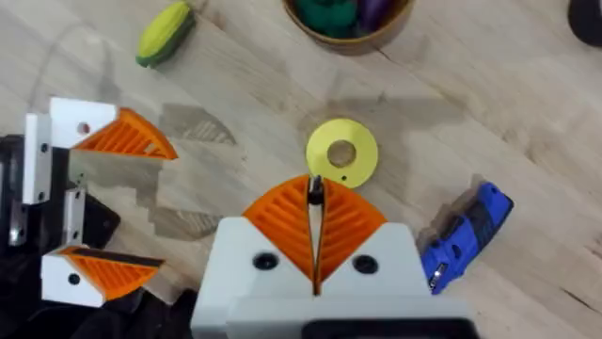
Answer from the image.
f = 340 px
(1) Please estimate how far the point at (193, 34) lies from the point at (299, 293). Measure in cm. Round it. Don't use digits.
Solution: thirty-nine centimetres
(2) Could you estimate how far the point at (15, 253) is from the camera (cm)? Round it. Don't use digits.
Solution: twenty-seven centimetres
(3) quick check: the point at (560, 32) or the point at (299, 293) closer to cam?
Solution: the point at (299, 293)
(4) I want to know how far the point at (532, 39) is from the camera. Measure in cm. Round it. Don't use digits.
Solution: forty centimetres
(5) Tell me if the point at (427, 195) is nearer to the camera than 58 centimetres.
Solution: yes
